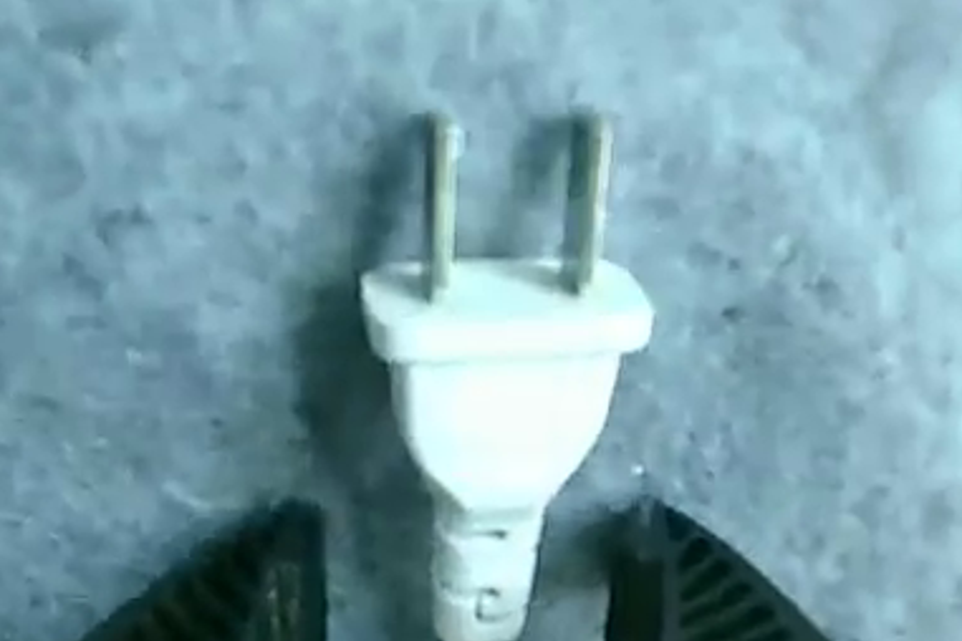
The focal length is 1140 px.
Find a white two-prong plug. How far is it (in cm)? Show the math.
Position in the image: (506, 352)
Opposite edges: (396, 398), (644, 342)
Size in pixels = √((644 − 396)² + (398 − 342)²) = 254 px
Real size ≈ 2.7 cm
Depth = focal length × real size ÷ size in pixels = 1140 × 2.7 ÷ 254 = 12.1 cm
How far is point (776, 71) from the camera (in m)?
0.128
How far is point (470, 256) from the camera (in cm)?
13.0
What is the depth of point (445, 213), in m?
0.120
